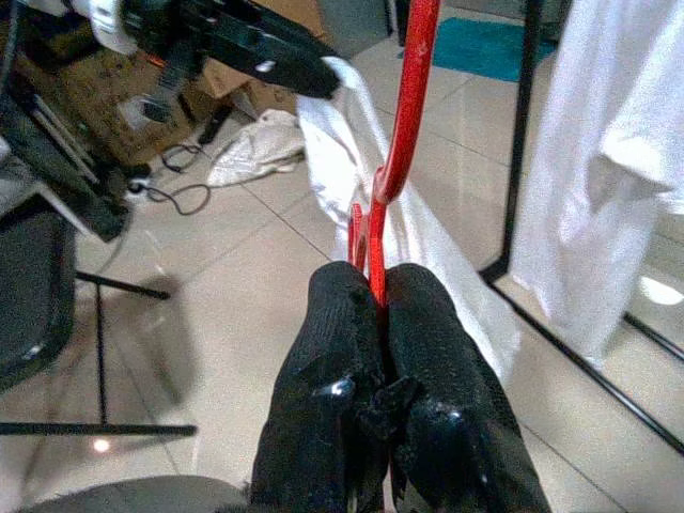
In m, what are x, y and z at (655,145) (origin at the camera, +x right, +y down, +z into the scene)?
(0.278, -0.095, 0.379)

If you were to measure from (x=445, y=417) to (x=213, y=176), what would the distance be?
1.427 m

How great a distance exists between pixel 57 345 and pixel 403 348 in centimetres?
81.5

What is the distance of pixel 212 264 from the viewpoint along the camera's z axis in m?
1.156

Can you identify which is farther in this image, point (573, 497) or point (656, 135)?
point (573, 497)

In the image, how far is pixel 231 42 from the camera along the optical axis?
22.0 cm

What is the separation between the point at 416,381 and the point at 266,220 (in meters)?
1.168

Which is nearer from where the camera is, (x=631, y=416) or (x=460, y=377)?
(x=460, y=377)

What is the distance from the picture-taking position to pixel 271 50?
0.222 meters

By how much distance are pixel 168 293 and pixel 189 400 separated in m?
0.325

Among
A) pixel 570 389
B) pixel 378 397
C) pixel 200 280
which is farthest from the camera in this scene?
pixel 200 280

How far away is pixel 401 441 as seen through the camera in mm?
61

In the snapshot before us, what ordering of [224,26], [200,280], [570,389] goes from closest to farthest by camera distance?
[224,26] < [570,389] < [200,280]

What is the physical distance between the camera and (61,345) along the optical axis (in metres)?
0.718

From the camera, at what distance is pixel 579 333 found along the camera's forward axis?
0.731m

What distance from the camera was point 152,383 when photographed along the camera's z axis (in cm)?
96.8

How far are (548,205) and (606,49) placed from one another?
0.879ft

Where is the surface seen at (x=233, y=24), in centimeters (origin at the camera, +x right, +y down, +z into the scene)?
(-5.4, -11.6, 21.7)

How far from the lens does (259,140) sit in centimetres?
135.2

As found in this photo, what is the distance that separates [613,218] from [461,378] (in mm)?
562

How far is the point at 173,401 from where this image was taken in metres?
0.930

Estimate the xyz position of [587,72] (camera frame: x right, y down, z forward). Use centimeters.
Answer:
(30.2, -22.3, 52.4)
